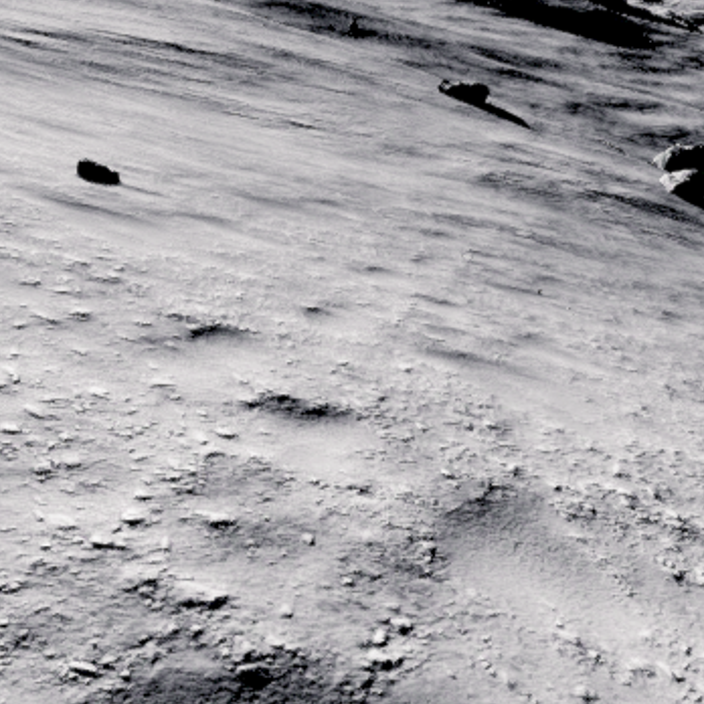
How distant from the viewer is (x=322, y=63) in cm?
3821

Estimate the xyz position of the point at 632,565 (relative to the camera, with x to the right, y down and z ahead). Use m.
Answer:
(1.38, 1.06, 3.26)

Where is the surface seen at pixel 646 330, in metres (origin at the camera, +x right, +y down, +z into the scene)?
(4.24, -0.31, 9.60)

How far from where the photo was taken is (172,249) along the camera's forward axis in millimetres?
6012

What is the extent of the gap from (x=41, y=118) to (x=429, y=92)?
32.8 metres

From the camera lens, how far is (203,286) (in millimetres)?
5256

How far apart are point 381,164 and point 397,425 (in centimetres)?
1568

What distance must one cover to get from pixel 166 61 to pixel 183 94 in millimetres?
6476

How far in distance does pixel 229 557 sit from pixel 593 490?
8.11 ft

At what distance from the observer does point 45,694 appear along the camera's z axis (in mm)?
1577

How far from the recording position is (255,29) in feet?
155

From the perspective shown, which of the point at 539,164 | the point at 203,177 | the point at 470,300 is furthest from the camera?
the point at 539,164

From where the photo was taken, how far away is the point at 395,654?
85.1 inches

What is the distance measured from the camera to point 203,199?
9.29m

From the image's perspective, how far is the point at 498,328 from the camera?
721cm

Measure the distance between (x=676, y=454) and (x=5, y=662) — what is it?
4.77 metres

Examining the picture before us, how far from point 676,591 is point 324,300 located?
3766mm

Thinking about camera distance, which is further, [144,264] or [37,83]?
[37,83]

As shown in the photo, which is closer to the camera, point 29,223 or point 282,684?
point 282,684

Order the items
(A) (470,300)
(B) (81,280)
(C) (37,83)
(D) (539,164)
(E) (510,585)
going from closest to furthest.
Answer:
(E) (510,585)
(B) (81,280)
(A) (470,300)
(C) (37,83)
(D) (539,164)

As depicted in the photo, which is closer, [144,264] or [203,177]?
[144,264]

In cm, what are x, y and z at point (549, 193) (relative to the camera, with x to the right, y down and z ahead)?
(627, -509, 2111)

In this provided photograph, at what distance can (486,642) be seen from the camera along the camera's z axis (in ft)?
7.84
